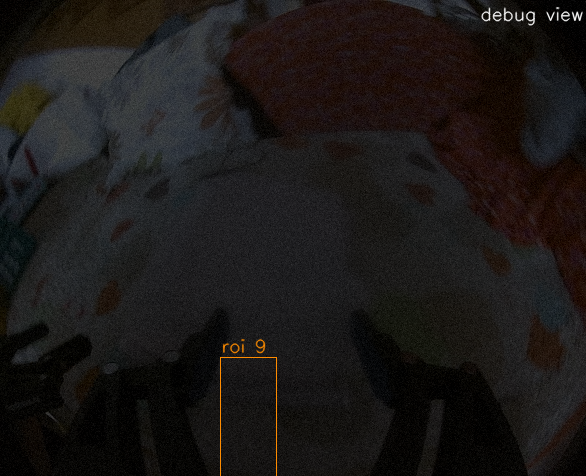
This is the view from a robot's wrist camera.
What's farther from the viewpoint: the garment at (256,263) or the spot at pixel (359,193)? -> spot at pixel (359,193)
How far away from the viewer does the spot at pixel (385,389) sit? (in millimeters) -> 62
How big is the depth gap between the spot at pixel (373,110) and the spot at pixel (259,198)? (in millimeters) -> 186
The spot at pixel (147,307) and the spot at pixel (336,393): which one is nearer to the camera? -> spot at pixel (336,393)
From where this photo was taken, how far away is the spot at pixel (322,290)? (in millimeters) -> 173
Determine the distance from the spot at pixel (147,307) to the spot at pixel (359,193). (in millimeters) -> 321
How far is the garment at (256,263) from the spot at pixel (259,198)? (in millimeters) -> 115
